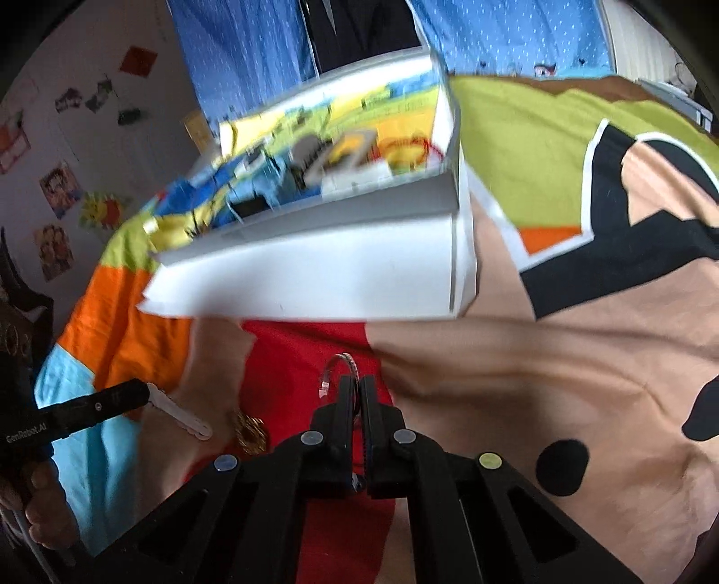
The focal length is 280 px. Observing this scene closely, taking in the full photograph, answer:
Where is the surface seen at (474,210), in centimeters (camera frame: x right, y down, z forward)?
(8.2, -7.0, 16.9)

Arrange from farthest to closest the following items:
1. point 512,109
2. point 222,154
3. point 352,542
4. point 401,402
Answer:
point 222,154 > point 512,109 > point 401,402 > point 352,542

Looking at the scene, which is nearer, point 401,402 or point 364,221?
point 401,402

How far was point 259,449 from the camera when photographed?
6.25 inches

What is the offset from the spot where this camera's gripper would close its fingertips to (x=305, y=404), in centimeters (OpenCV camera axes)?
(-3.1, 1.9, 3.1)

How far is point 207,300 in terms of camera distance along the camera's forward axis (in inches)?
8.94

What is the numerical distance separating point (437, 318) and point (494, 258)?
0.057m

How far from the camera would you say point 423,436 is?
0.076 m

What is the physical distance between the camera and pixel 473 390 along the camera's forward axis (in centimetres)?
11.9

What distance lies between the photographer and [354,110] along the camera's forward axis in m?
0.239

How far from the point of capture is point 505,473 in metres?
0.057

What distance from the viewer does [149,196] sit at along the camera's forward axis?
1.560 metres

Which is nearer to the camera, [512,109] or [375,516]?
[375,516]

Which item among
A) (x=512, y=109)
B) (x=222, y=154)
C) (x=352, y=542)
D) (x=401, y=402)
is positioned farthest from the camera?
(x=222, y=154)

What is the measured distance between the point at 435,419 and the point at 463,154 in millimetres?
182

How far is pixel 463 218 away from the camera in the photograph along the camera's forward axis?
0.158m

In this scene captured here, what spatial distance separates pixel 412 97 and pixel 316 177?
159 millimetres

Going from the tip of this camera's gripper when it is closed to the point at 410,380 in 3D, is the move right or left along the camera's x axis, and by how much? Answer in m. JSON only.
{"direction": "right", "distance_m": 0.028}

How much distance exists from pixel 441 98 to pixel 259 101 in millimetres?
1046

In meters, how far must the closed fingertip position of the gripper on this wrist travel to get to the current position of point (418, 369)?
0.034

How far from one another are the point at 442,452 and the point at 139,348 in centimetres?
29.9

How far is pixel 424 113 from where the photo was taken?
191mm

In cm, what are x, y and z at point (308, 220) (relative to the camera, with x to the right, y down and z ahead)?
(-3.0, -6.0, 17.2)

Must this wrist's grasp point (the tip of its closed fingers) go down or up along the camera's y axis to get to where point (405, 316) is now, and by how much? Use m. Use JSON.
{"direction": "up", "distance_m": 0.034}

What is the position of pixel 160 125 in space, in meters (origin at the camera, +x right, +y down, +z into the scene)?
(-1.586, -1.535, 1.429)

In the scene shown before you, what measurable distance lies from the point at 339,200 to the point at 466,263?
83 millimetres

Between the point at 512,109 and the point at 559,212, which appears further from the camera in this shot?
the point at 512,109
